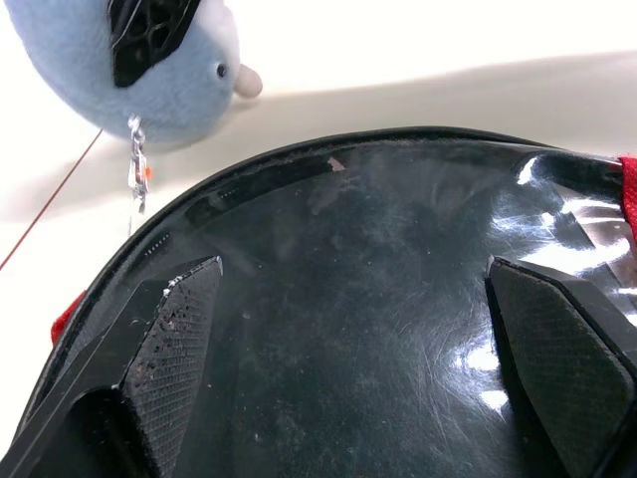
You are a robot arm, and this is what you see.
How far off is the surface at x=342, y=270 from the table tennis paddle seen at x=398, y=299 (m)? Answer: 0.019 m
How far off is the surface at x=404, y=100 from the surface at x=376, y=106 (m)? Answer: 0.013 m
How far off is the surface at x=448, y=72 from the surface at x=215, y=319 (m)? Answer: 0.153 m
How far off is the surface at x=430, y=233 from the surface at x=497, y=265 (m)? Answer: 0.021 m
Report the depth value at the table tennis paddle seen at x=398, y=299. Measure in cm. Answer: 10.7 cm
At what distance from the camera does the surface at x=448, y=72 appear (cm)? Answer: 18.2 cm
